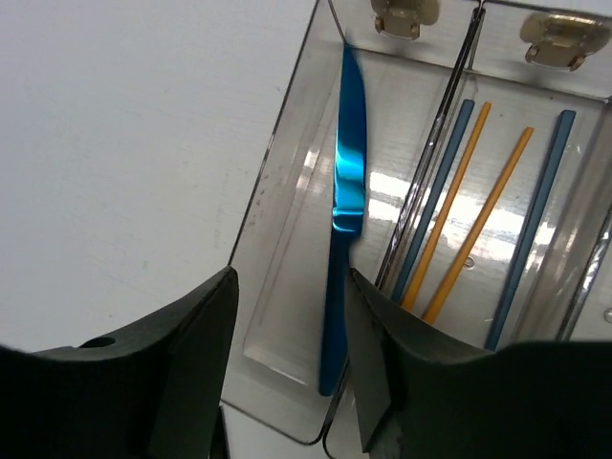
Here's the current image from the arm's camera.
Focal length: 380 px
| fingertip-to-blue knife at <351, 136> distance | 12.6 cm |
